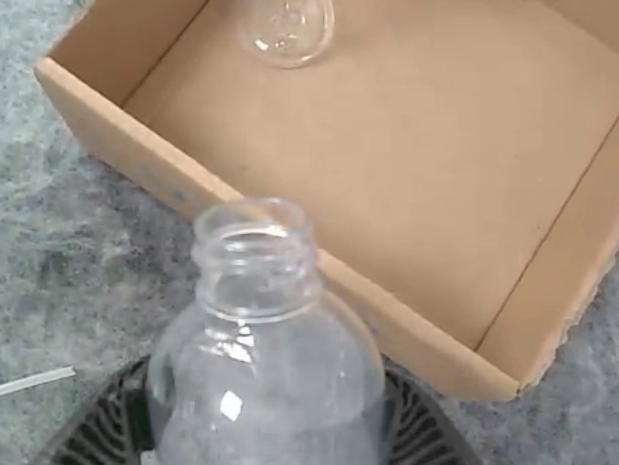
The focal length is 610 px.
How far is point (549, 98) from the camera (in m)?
0.237
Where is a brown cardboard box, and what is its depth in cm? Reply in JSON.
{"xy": [488, 118], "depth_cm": 23.4}
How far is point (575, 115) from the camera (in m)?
0.236
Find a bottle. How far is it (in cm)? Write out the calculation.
Position in the image: (265, 375)
Edge pixels: (150, 402), (383, 402)
Span in the image = 383 − 150 = 233 px
True span ≈ 4.6 cm
Depth = focal length × true span ÷ span in the image = 610 × 4.6 ÷ 233 = 12.0 cm
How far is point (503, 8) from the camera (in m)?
0.245
